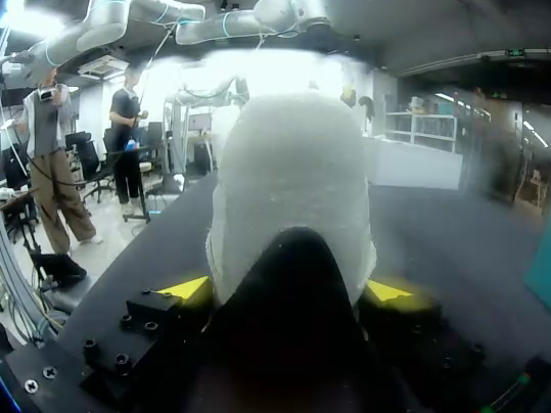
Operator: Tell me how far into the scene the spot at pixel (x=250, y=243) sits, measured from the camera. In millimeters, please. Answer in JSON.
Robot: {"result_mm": 80}
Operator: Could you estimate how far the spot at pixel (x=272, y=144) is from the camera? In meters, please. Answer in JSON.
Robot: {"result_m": 0.074}
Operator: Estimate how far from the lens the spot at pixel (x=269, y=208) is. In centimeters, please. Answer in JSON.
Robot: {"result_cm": 7.7}
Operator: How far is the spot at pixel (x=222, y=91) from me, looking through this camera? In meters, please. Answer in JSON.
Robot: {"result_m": 1.555}
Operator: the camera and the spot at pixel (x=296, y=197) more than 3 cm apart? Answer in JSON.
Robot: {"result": true}
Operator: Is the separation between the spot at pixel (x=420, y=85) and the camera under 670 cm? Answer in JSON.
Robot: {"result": true}
